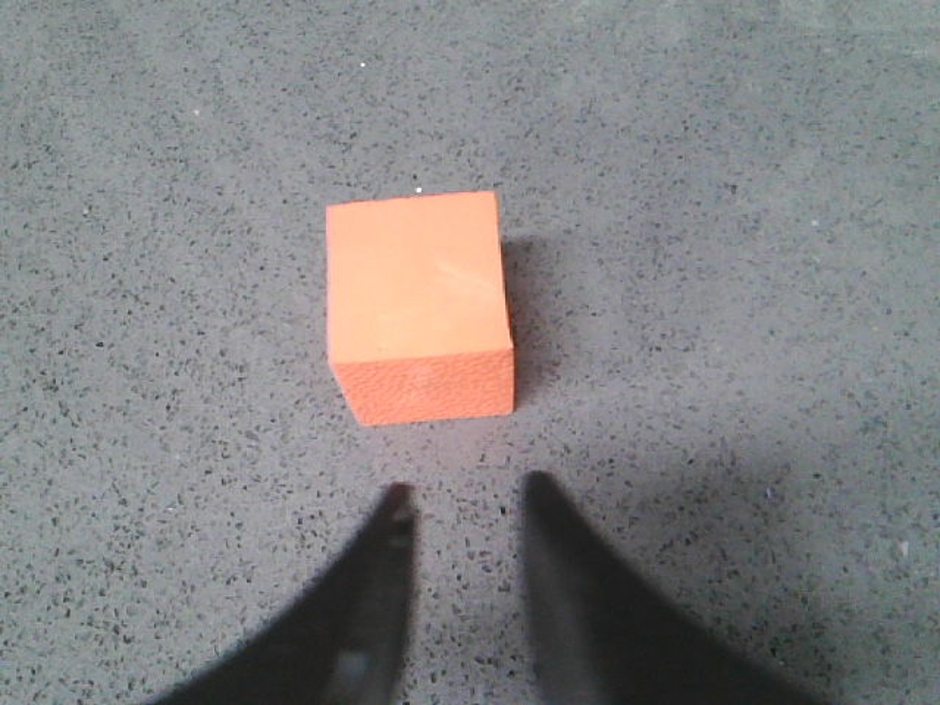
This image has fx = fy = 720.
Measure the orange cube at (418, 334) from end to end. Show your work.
Actual size ≈ 8.2 cm
Endpoints: (407, 197), (426, 419)
Size in pixels = √((426 - 407)² + (419 - 197)²) = 223 px
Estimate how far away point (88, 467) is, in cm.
27.6
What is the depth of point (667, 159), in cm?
33.3
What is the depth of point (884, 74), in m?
0.351
